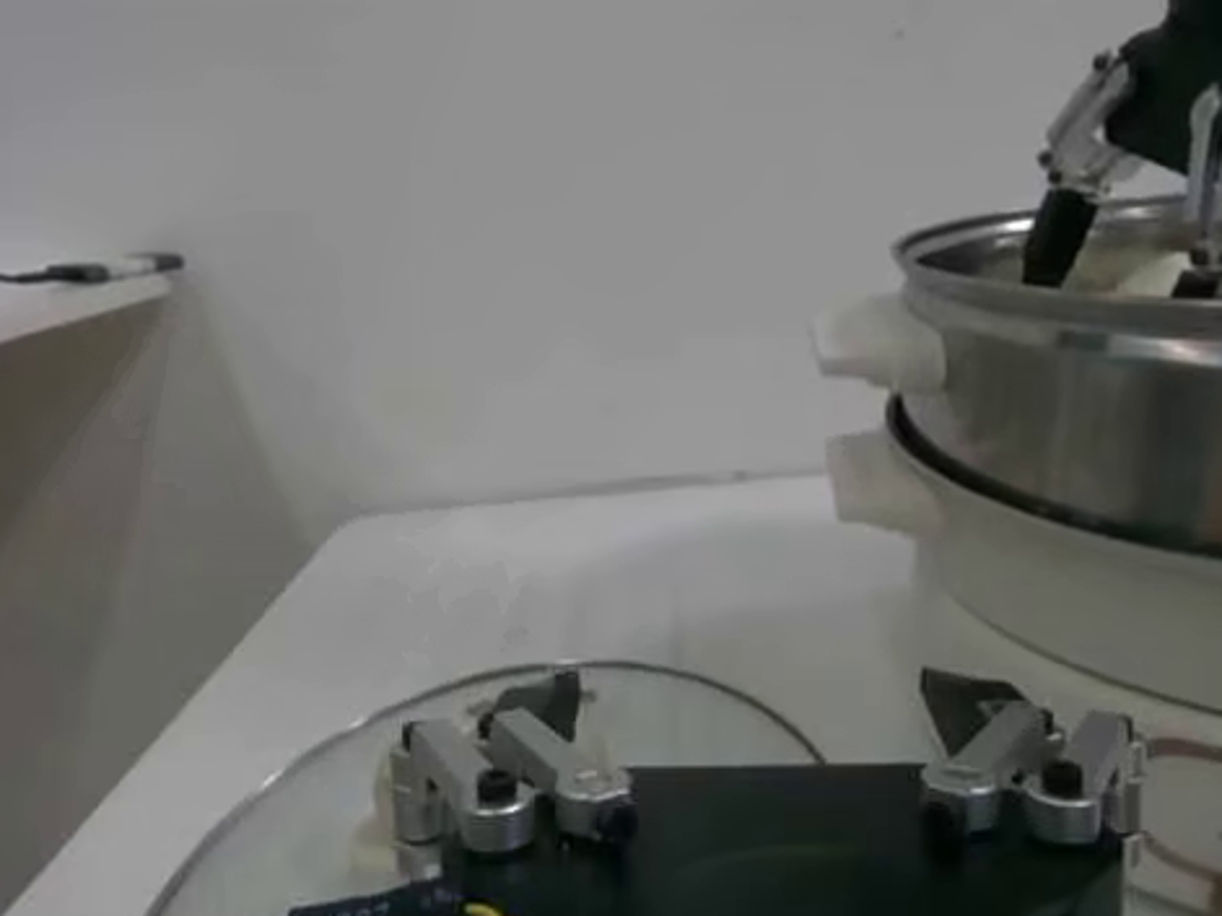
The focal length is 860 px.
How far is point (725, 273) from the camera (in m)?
0.652
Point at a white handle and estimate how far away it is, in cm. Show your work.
Position in the image: (875, 346)
Opposite edges: (813, 343), (943, 343)
Span in the image = 943 - 813 = 130 px
Physical span: about 5.0 cm
Distance = focal length * physical span / span in the image = 860 * 5.0 / 130 = 33.1 cm
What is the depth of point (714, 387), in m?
0.685
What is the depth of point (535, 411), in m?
0.689
